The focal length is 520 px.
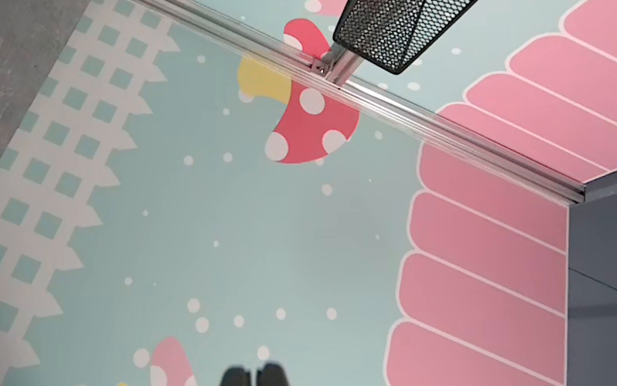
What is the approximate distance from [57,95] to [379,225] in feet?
1.831

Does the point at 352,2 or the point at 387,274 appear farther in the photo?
the point at 387,274

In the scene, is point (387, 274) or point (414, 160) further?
point (414, 160)

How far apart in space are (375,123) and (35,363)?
25.11 inches

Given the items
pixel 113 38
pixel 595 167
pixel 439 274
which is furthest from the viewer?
pixel 595 167

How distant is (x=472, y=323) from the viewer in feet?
2.998

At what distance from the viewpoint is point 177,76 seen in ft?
2.744

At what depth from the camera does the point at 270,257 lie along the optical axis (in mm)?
821

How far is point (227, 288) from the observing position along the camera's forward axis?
787mm

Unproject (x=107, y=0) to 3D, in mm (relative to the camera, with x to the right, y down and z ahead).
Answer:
(-347, -310, 822)

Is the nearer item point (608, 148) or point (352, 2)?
point (352, 2)

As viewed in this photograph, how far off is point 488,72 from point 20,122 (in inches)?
27.79

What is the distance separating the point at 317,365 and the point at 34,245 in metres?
0.436

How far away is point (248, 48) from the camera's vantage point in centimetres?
87.7

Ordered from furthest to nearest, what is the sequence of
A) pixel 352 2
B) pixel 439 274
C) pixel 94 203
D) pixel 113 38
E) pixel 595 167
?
pixel 595 167 → pixel 439 274 → pixel 113 38 → pixel 94 203 → pixel 352 2

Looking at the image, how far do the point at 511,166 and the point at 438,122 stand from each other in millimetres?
157

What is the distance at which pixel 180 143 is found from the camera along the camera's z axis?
0.811 metres

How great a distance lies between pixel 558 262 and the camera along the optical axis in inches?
39.57

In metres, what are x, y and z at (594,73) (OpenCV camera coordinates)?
(0.405, -0.166, 0.779)

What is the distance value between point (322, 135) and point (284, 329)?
0.303 meters

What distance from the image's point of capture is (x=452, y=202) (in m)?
0.962

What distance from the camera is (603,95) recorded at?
2.672ft

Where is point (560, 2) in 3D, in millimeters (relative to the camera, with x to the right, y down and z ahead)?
(321, -232, 678)
